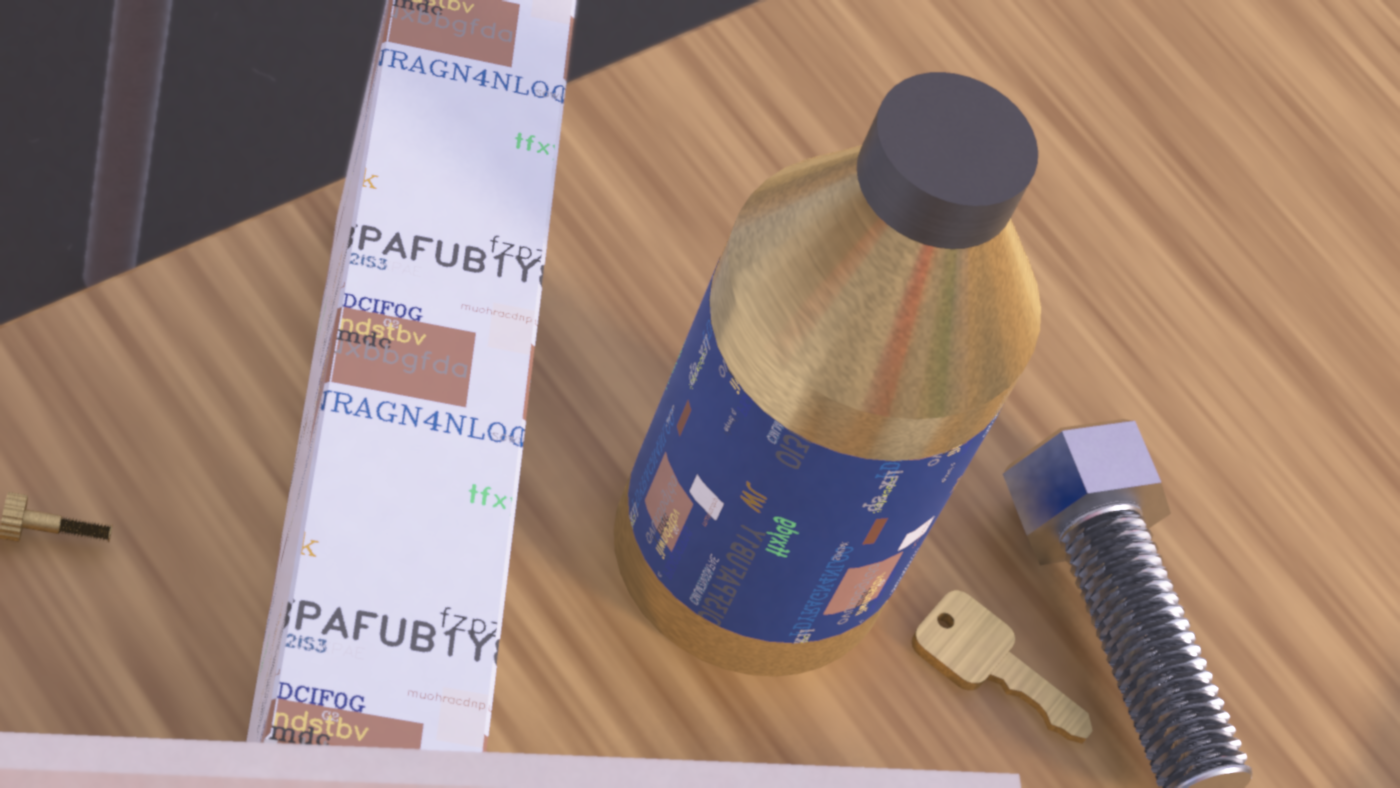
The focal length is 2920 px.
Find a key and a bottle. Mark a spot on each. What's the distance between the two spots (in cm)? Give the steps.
Key: at (991, 659), depth ≈ 62.9 cm
Bottle: at (835, 383), depth ≈ 53.4 cm
Offset in the image plane ≈ 7.0 cm
Depth offset = 62.9 - 53.4 = 9.5 cm
Total distance = sqrt(offset in the image plane^2 + depth offset^2) = sqrt(7.0^2 + 9.5^2) = 11.8 cm
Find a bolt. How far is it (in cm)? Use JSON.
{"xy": [44, 522], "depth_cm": 59.0}
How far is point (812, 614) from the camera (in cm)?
59.7
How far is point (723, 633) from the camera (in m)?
0.606
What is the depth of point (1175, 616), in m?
0.624
